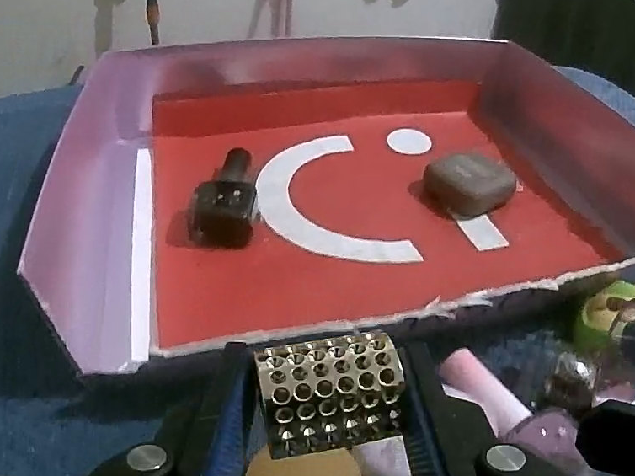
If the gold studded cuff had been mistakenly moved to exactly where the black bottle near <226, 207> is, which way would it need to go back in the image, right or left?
right
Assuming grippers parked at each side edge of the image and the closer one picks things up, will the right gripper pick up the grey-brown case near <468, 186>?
yes
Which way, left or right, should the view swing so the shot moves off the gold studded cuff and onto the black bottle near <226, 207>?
left
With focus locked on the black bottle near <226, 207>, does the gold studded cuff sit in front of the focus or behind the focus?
in front of the focus
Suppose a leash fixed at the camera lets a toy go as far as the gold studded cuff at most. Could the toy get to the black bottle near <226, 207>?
no
